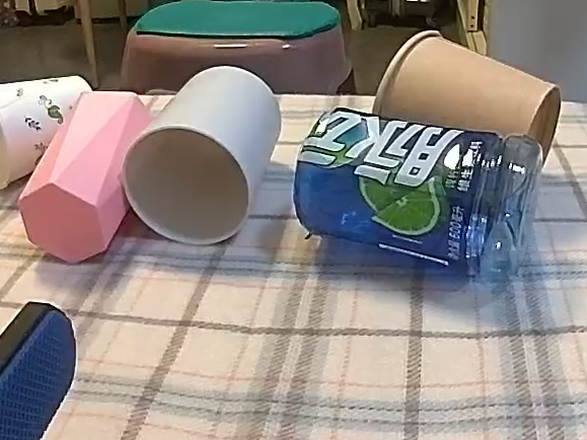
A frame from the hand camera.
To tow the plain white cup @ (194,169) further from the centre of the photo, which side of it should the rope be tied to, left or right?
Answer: Left.
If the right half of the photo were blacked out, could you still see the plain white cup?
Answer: Yes.
